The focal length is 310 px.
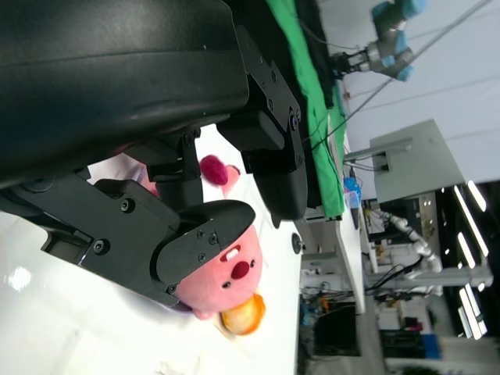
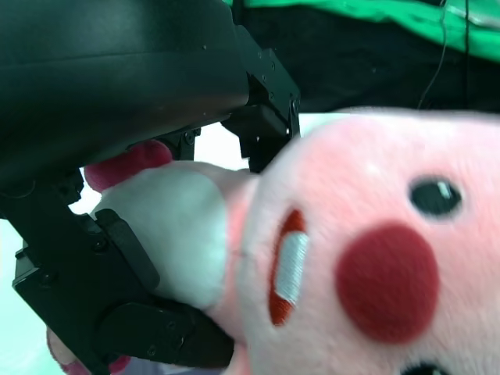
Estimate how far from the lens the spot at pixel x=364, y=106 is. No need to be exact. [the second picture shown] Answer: About 0.7 m from the camera.
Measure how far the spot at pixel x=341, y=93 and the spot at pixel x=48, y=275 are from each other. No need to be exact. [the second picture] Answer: ~0.7 m
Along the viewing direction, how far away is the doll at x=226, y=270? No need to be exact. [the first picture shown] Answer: Maybe 0.3 m.
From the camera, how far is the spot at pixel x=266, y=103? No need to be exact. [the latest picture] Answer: The camera is 0.1 m from the spot at pixel x=266, y=103.
